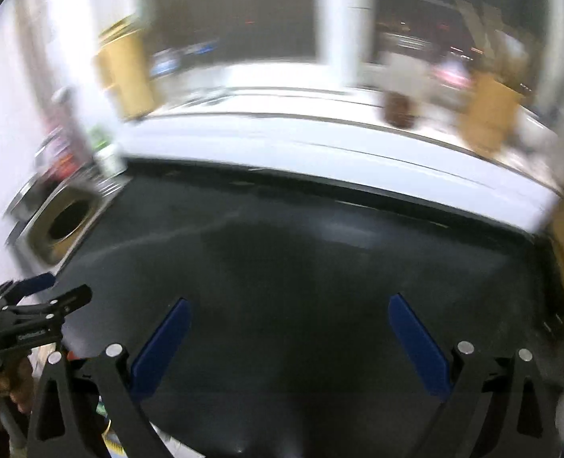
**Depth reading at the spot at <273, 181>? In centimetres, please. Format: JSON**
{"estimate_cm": 51.0}

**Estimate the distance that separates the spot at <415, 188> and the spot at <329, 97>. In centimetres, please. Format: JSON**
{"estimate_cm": 24.3}

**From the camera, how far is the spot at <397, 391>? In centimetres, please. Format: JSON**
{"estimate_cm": 25.3}

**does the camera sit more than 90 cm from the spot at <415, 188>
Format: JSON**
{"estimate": false}

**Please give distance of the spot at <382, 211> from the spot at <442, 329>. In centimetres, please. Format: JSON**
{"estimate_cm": 25.7}

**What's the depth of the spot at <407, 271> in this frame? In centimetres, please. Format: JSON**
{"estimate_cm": 37.2}

